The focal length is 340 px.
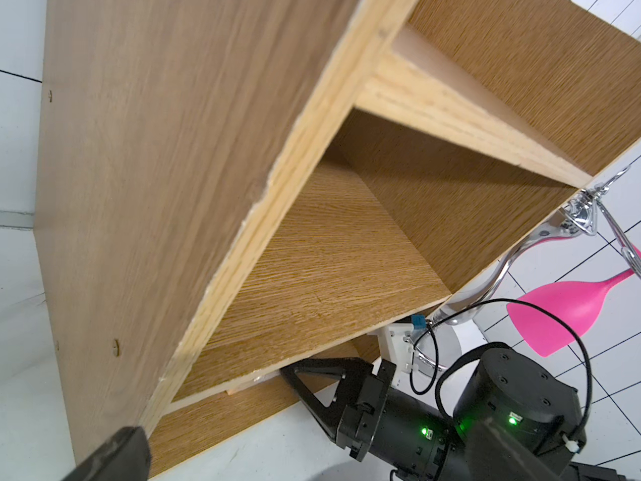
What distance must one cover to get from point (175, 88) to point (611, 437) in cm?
85.8

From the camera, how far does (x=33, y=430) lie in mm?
234

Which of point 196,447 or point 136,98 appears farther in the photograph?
point 196,447

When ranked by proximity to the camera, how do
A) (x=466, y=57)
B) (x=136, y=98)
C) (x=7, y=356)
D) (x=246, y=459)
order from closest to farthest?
1. (x=136, y=98)
2. (x=7, y=356)
3. (x=246, y=459)
4. (x=466, y=57)

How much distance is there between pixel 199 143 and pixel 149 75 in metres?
0.044

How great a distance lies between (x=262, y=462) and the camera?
31.3 centimetres

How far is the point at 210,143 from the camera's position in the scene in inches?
3.45

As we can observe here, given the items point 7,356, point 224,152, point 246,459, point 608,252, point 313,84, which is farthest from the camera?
point 608,252

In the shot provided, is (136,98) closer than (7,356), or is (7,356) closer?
(136,98)

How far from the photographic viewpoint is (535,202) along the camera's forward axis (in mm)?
313

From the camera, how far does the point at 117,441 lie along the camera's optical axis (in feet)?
0.267

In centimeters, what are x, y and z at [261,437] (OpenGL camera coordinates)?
(-5.9, -18.1, -32.7)

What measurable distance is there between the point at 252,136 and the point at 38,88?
327 mm

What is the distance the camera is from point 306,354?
20.9 cm

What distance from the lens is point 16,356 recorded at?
0.840ft

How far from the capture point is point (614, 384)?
2.086 ft

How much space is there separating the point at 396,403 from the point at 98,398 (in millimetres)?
212

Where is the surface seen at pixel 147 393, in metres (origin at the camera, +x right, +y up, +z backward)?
(-0.068, -0.056, -0.128)

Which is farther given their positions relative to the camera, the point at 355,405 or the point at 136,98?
the point at 355,405

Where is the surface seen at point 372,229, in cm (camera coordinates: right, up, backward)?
(5.4, 1.0, -36.2)

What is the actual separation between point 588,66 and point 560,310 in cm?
31.8

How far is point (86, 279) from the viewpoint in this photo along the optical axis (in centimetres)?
18.7

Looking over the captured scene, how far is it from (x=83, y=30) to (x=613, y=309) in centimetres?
82.9
